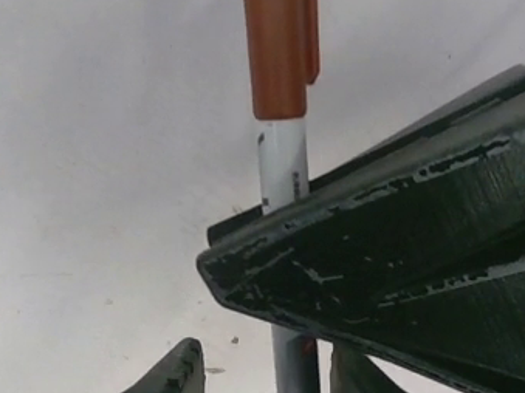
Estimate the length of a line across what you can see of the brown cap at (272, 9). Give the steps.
Physical span: about 1.3 cm
Endpoints: (245, 12), (316, 6)
Span in pixels = sqrt((316 - 245)^2 + (12 - 6)^2) = 71 px
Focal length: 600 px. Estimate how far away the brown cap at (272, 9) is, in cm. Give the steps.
Depth = focal length * physical span / span in pixels = 600 * 1.3 / 71 = 11.0 cm
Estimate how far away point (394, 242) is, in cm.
11.2
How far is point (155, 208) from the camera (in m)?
0.20
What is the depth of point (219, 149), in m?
0.20
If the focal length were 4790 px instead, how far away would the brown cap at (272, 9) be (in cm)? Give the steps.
Depth = focal length * physical span / span in pixels = 4790 * 1.3 / 71 = 87.7 cm
